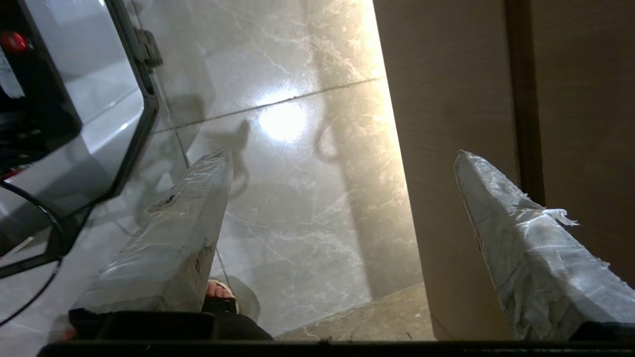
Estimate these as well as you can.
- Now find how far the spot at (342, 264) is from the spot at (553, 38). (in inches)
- That's roughly 26.6in.
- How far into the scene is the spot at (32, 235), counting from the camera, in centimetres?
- Around 46.1cm.
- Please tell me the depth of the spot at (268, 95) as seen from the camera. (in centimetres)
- I'd estimate 70.9cm.
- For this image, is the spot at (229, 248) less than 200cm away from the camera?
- yes
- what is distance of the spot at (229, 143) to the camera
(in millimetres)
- Roughly 710mm from the viewpoint.
